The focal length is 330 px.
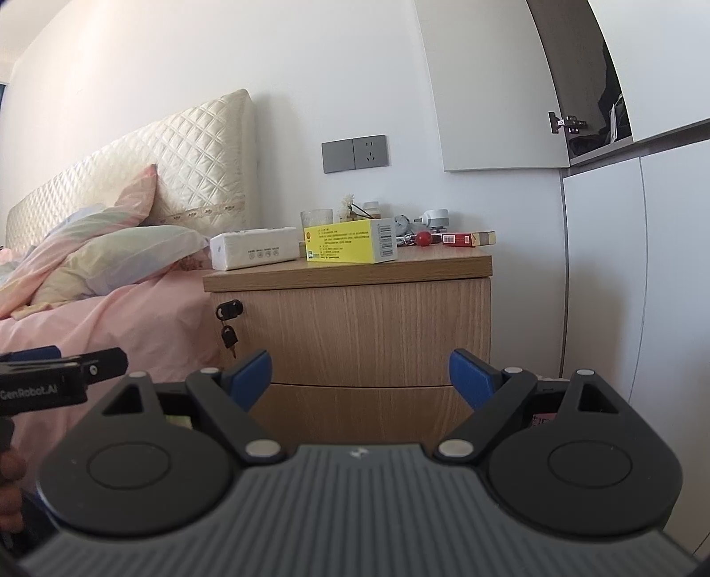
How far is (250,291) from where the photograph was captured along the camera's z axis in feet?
1.451

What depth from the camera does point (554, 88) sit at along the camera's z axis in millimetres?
671

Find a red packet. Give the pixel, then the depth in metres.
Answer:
(459, 239), 0.517 metres

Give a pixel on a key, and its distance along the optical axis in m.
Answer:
(228, 335), 0.437 m

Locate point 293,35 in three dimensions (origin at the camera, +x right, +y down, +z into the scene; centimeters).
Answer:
(-20.3, -72.2, 79.1)

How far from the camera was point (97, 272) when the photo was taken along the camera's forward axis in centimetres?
43.5

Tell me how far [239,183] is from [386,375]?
2.014 feet

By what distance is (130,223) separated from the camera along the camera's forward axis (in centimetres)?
66.2

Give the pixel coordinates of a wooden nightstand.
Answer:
(368, 328)

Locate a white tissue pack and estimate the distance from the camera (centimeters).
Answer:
[255, 248], 50.7 centimeters

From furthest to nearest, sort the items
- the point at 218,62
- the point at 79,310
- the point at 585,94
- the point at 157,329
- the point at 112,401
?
the point at 218,62 > the point at 585,94 > the point at 157,329 > the point at 79,310 > the point at 112,401

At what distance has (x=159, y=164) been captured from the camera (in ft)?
2.563

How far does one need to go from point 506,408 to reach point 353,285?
344 mm

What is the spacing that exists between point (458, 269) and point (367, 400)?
8.48 inches

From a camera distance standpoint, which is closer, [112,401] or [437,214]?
[112,401]

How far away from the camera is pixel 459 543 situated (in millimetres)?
33

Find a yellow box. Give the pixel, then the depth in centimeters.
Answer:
(350,243), 41.2 centimeters

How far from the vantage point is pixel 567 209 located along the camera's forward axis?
2.380 ft

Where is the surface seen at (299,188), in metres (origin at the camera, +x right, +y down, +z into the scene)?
(-0.167, -0.231, 0.865)

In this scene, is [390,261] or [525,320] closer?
[390,261]

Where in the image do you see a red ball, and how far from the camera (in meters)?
(423, 238), 0.605 meters

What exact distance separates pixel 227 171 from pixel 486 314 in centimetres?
69.3

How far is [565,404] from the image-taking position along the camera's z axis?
0.066 meters
